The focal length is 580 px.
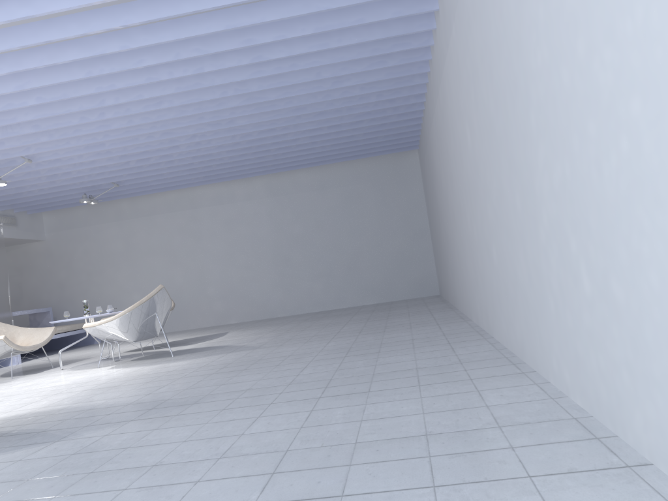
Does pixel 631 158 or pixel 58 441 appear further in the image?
pixel 58 441

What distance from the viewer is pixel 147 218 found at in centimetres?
1053

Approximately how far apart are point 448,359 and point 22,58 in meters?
3.78

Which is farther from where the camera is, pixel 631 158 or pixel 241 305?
pixel 241 305

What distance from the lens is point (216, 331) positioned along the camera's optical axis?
8.94 metres

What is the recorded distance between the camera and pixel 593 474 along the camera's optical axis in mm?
1474

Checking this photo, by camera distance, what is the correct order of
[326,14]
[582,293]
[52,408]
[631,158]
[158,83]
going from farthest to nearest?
1. [158,83]
2. [326,14]
3. [52,408]
4. [582,293]
5. [631,158]

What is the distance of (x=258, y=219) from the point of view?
33.8 ft

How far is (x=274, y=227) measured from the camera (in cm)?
1026

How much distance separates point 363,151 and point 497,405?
7.37 metres

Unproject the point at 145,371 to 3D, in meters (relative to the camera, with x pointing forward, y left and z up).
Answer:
(5.06, 1.65, -1.06)

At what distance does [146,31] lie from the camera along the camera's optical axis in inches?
166

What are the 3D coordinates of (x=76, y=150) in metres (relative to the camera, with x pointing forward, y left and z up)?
(6.88, 3.06, 1.19)

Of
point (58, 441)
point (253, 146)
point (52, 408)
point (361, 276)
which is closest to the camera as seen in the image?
point (58, 441)

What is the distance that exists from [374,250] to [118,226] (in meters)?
4.70

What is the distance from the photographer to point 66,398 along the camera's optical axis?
162 inches

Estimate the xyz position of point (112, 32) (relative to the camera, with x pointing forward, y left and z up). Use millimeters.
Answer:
(4260, 1631, 1607)

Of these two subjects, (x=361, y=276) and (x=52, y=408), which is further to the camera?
(x=361, y=276)

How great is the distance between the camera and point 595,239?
5.47 ft

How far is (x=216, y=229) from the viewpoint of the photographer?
34.0 feet

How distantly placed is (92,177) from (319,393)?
6.59 meters

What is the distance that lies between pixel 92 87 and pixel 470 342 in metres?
3.80

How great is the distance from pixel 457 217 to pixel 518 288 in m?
2.40
